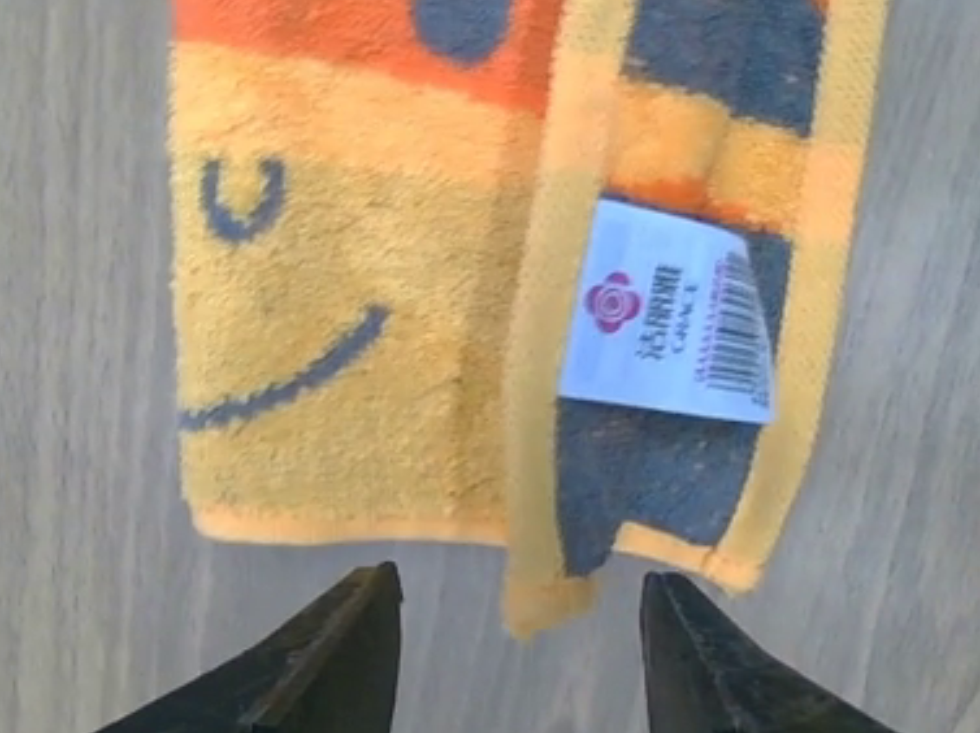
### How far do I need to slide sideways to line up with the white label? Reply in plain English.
It comes to 25 millimeters to the right.

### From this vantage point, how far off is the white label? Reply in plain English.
The camera is 177 millimeters from the white label.

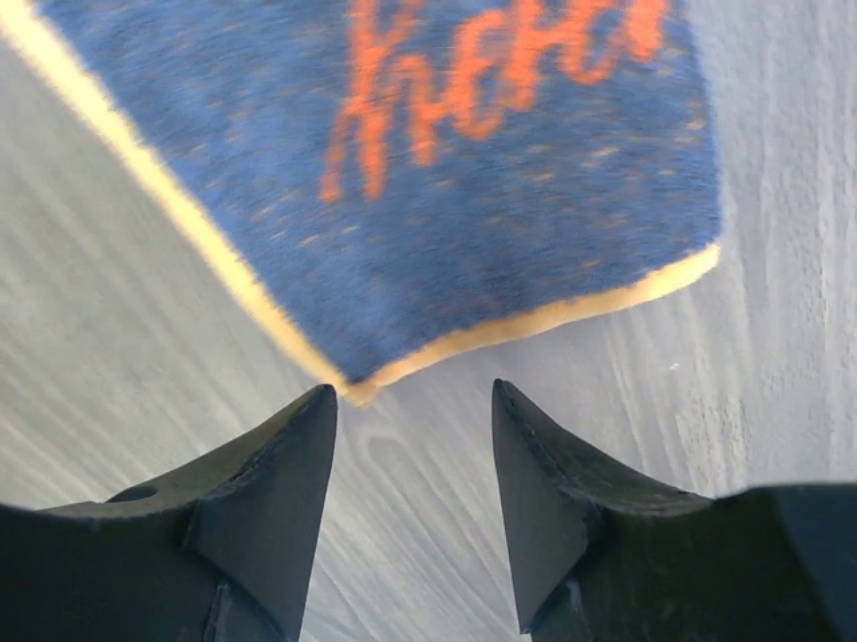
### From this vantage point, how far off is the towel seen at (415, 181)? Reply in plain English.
The camera is 140 millimeters from the towel.

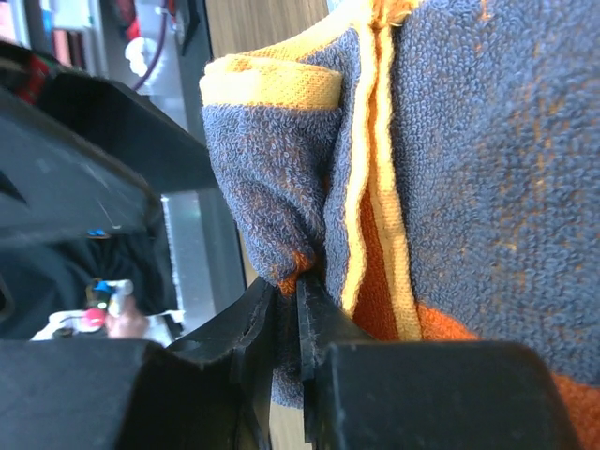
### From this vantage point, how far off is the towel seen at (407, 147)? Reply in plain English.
The camera is 96 millimeters from the towel.

